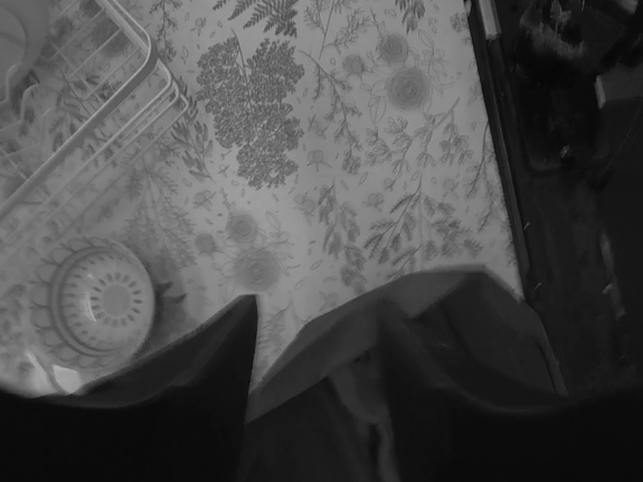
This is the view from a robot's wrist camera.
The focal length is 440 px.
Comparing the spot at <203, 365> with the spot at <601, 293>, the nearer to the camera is the spot at <203, 365>.
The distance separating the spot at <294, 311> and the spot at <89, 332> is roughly 19.7 cm.
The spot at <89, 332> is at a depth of 41.2 cm.
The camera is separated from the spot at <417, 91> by 40.9 cm.
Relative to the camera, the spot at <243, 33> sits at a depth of 43.1 cm.
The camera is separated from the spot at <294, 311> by 41.0 cm.
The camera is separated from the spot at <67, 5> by 45.2 cm.
